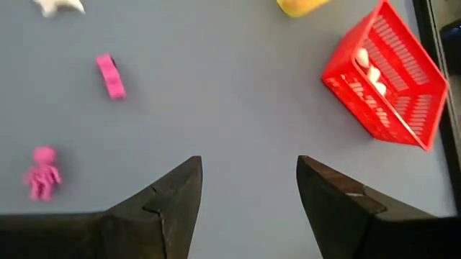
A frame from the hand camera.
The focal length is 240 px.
Query: gripper to the pink skeleton near (42, 177): go left or go right?
Result: That's left.
Query: How far laterally do the gripper fingers have to travel to be aligned with the pink trinket near (104, 61) (metres)?
Result: 0.105 metres left, roughly.
Query: Does the red basket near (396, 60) appear on the left or right relative to the tool tip?
Result: Right for the red basket.
Query: What's the forward offset of the pink skeleton near (42, 177) from the fingertips along the tool axis (metres)?
Result: Estimated 0.036 metres.
Query: How far must the end effector move forward until its tips are level with the red basket (metres)?
Result: That'd be 0.226 metres.
